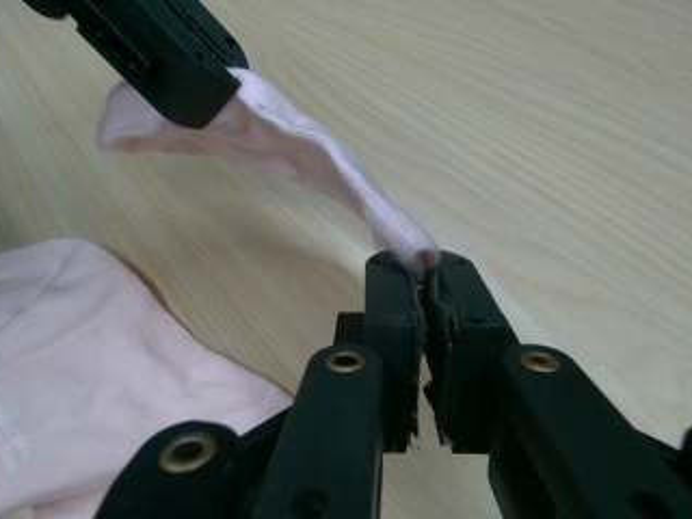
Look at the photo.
From the stretched sock at 327,163 to pixel 132,24 it is 6.1 centimeters.
From pixel 483,130 to pixel 22,275 it is 22.8 centimeters.
From pixel 673,457 to pixel 24,132 it is 33.5 centimeters.
From pixel 388,308 to pixel 617,215 it is 17.3 centimeters.
From the viewpoint of this photo, pixel 673,457 is 5.8 centimeters away.
The camera sees pixel 483,130 at a depth of 24.9 centimeters.
